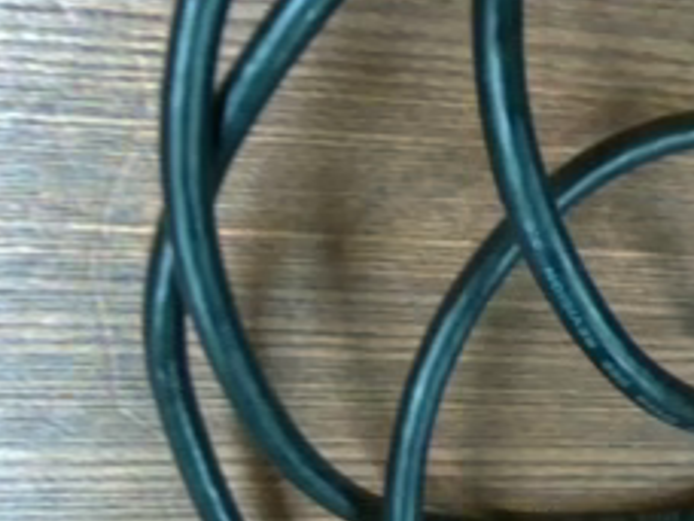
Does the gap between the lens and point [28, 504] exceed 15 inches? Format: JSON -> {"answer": false}
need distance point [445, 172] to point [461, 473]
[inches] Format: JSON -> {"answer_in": 1.9}
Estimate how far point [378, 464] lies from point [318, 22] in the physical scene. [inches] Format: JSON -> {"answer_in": 2.7}
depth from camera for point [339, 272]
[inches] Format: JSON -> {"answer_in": 5.9}
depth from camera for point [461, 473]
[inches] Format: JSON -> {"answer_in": 6.1}
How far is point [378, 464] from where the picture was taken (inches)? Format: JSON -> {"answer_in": 6.2}
